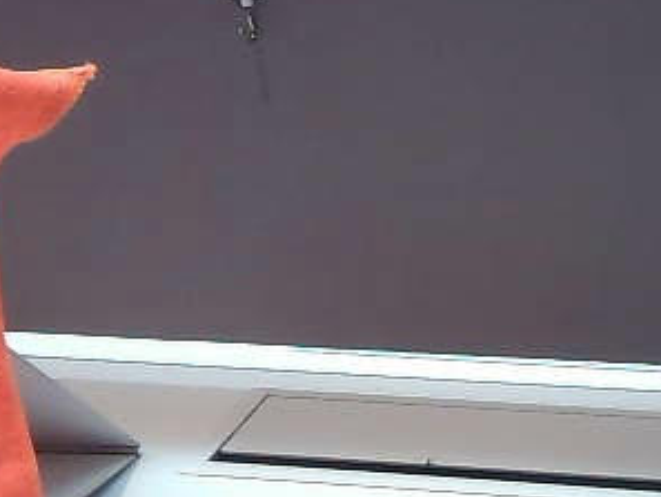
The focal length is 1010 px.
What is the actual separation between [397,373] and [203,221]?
0.154 meters

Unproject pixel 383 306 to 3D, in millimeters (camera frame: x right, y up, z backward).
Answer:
(33, -36, -644)

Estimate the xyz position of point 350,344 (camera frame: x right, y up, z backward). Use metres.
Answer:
(0.012, -0.061, -0.658)

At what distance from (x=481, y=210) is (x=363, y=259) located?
0.269ft

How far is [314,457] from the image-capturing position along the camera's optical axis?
1.821 ft

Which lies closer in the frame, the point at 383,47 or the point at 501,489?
the point at 501,489

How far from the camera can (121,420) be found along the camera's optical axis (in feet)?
2.032

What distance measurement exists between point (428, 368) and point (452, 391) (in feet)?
0.081

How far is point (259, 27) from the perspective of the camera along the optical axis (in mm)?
616

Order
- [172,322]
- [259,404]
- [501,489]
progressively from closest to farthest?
[501,489] < [259,404] < [172,322]

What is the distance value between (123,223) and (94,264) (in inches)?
1.43

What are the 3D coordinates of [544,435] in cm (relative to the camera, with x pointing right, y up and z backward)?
(12.0, -10.6, -55.9)

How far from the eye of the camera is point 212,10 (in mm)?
622

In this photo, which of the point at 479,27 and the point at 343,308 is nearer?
the point at 479,27

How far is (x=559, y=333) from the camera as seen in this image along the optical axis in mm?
615

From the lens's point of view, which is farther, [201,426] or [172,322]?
[172,322]

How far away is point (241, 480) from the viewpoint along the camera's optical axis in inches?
21.14

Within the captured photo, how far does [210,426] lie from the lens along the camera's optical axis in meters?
0.604

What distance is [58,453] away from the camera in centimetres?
57.0

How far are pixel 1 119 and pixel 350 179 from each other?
0.287 m

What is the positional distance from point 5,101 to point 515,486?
0.298 m

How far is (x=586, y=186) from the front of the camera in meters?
0.585

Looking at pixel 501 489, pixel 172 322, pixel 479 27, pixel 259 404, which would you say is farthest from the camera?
pixel 172 322
